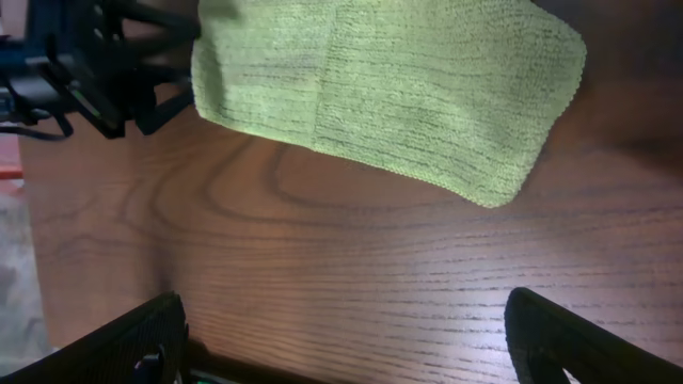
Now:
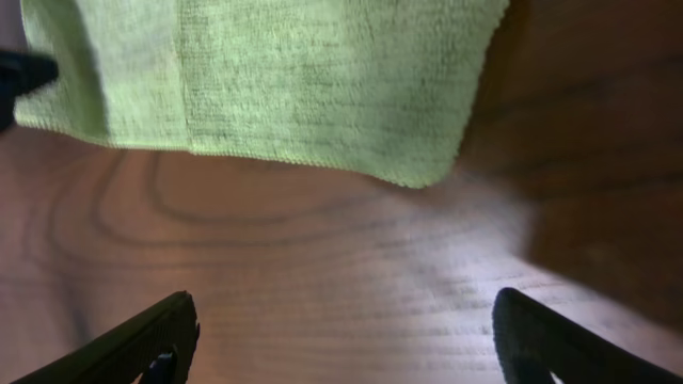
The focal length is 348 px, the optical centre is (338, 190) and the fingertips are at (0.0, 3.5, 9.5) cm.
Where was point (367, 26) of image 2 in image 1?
[471, 98]
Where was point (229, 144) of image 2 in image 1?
[345, 149]
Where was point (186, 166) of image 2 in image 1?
[305, 160]
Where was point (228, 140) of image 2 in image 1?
[345, 146]
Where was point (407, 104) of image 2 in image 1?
[490, 156]
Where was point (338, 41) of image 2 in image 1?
[449, 100]
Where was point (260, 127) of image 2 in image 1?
[374, 142]
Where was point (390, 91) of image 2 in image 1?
[479, 143]
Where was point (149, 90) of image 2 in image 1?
[284, 96]
